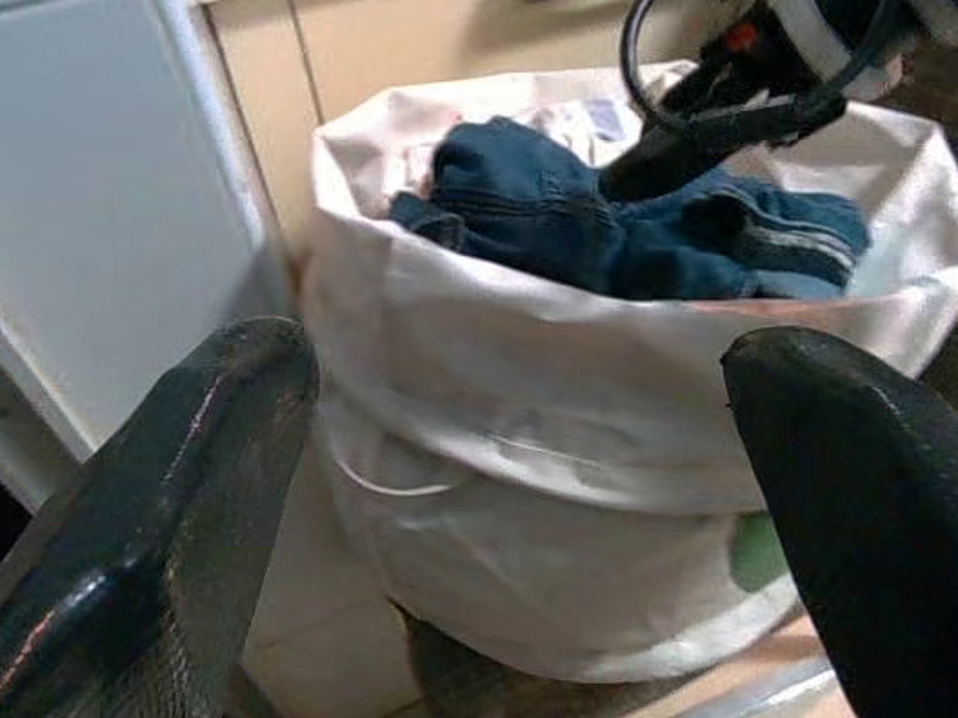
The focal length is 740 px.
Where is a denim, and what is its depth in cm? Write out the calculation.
Position in the image: (515, 202)
Edge pixels: (433, 178), (849, 275)
Size in pixels = √((849 − 433)² + (275 − 178)²) = 427 px
Physical size ≈ 22.6 cm
Depth = focal length × physical size ÷ size in pixels = 740 × 22.6 ÷ 427 = 39.2 cm
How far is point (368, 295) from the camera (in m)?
0.354
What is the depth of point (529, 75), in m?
0.549
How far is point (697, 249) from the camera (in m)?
0.378
